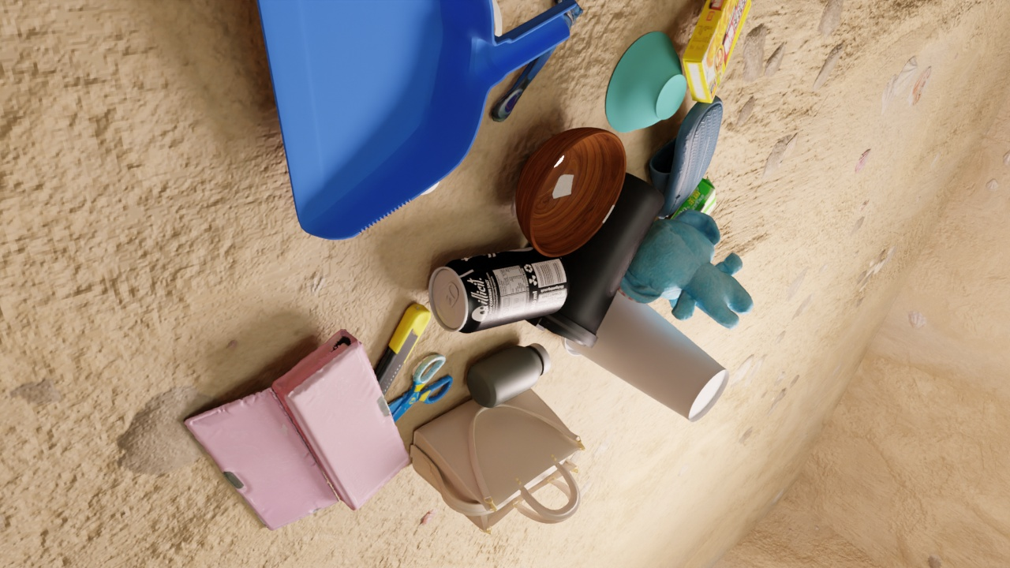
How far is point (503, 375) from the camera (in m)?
0.908
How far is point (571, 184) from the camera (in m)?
0.754
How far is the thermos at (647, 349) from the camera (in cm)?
97.8
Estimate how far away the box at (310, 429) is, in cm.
74.6
